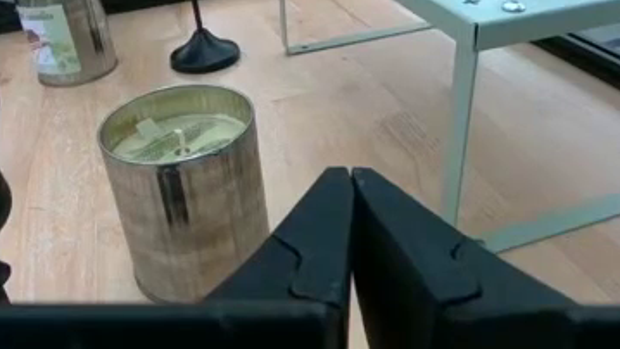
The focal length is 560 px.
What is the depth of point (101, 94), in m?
0.497
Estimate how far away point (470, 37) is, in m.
0.218
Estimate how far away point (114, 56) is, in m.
0.551
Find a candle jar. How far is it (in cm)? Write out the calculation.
Position in the image: (178, 135)
Edges: (119, 211), (259, 173)
Apparent size = √((259 − 119)² + (211 − 173)²) = 145 px
Physical size ≈ 6.8 cm
Depth = focal length × physical size ÷ apparent size = 560 × 6.8 ÷ 145 = 26.3 cm
